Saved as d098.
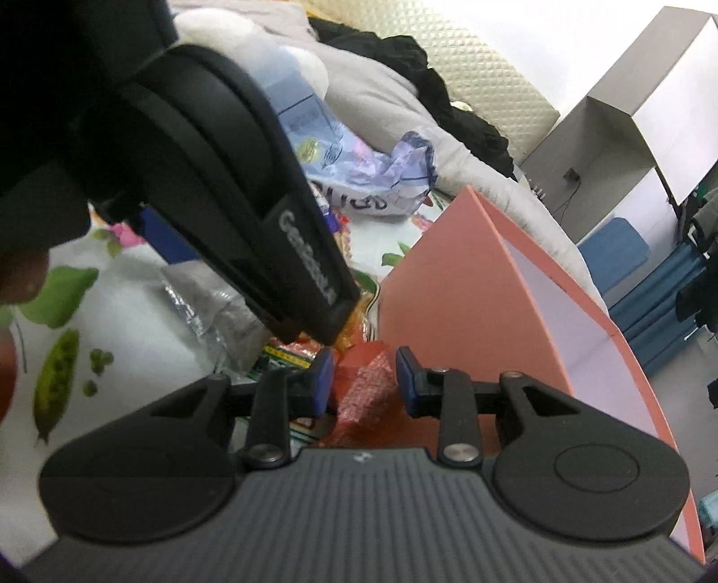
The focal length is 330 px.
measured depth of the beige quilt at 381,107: 50.0cm
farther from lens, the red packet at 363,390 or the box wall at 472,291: The box wall
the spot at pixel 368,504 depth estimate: 4.3cm
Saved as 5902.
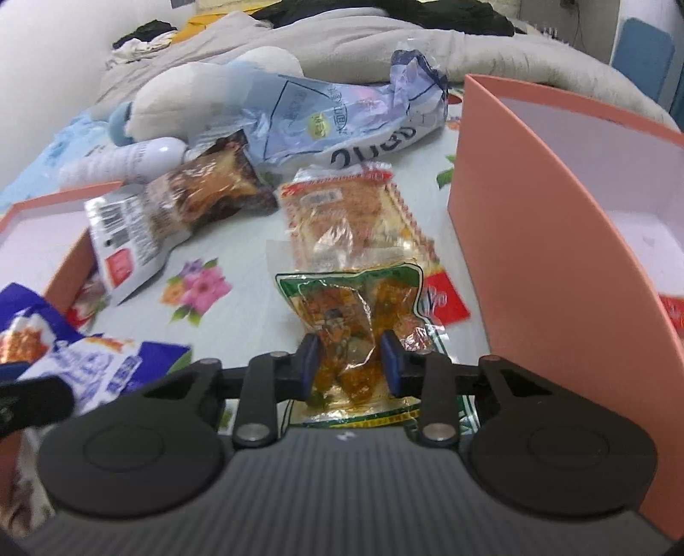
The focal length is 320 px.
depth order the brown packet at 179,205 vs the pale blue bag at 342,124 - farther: The pale blue bag
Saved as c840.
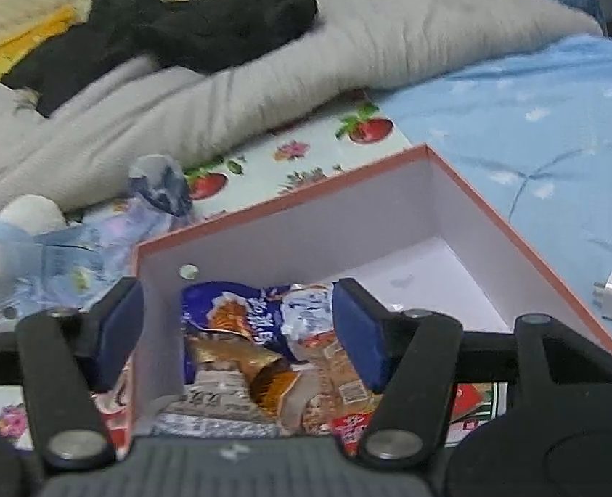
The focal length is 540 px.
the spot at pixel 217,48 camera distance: 90.3cm
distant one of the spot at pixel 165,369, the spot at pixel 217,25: The spot at pixel 217,25
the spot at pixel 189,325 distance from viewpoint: 49.8cm
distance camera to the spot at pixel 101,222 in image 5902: 22.8cm
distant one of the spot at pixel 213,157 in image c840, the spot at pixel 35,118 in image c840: The spot at pixel 35,118 in image c840
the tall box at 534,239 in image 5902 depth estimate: 12.2cm
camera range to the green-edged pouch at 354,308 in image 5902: 15.3cm
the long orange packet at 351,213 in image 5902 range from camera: 25.2cm
